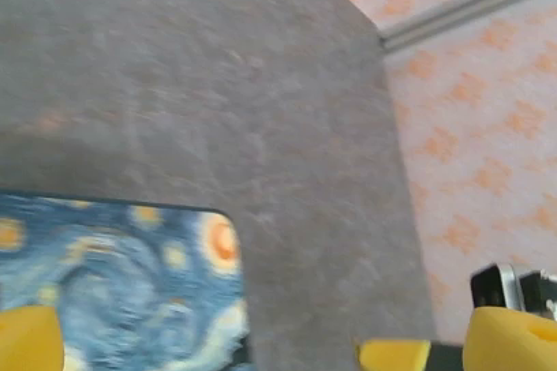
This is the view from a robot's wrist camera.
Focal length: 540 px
### from the fingertips, is the tin near [98, 276] under 7 cm away
no

